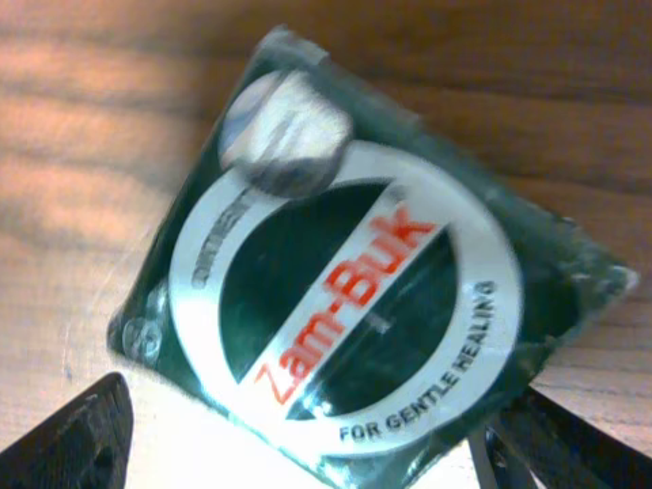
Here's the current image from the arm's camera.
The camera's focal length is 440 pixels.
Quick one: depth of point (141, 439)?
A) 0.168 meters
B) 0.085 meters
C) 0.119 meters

C

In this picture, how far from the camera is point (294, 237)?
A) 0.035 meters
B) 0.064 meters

B

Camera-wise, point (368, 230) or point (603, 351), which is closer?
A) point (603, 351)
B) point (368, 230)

B

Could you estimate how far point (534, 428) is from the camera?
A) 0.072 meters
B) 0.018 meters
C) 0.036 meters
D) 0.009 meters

A

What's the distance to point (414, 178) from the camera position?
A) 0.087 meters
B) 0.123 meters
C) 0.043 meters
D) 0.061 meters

D

